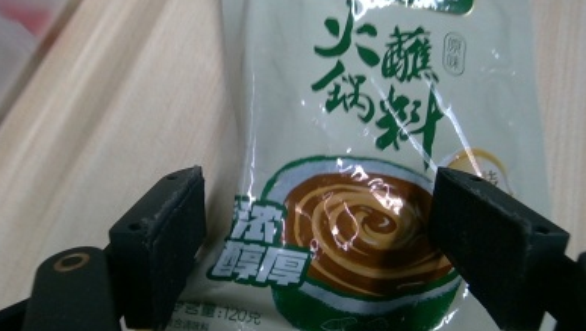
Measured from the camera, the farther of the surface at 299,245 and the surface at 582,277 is the surface at 299,245.
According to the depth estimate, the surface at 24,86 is 0.114 metres from the camera.
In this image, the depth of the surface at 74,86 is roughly 0.116 metres.
